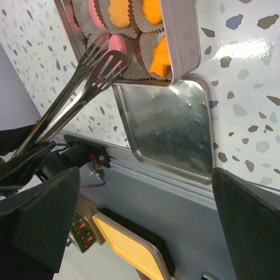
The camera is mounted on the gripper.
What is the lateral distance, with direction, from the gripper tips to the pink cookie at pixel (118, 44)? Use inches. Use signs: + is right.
-1.4
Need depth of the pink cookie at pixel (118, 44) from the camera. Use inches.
11.4
